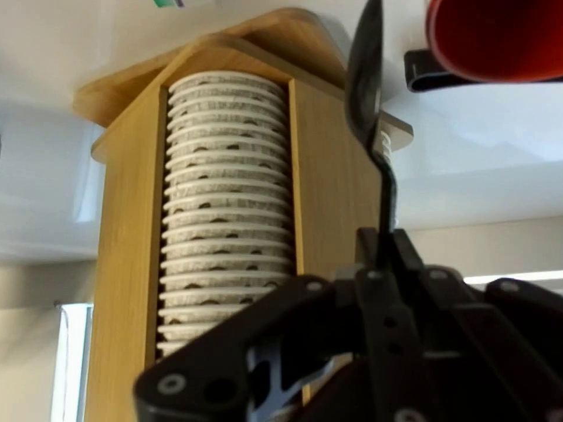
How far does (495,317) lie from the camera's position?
0.318ft

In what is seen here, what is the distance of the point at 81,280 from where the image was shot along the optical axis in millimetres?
1078

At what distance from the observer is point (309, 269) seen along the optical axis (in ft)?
0.848

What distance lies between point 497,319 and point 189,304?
18.4 cm

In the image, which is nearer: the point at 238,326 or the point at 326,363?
the point at 238,326

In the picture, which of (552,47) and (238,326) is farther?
(552,47)

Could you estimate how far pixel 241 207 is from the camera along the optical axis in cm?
25.9

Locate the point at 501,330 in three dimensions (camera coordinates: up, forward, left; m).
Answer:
(-0.026, 0.093, -0.048)

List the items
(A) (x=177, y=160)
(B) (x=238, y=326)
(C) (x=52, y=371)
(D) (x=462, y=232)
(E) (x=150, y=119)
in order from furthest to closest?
(C) (x=52, y=371) → (D) (x=462, y=232) → (E) (x=150, y=119) → (A) (x=177, y=160) → (B) (x=238, y=326)

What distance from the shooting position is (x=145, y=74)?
1.072 ft

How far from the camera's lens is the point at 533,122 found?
0.440m

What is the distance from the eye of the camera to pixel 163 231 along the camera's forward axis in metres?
0.277

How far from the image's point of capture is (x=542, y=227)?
0.868 metres

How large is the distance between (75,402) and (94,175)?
0.782 meters

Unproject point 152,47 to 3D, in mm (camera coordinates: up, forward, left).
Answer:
(117, 312, 92)

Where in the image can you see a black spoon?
(363,88)

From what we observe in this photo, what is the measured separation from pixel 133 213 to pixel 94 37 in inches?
4.86

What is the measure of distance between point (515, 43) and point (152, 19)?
0.724ft
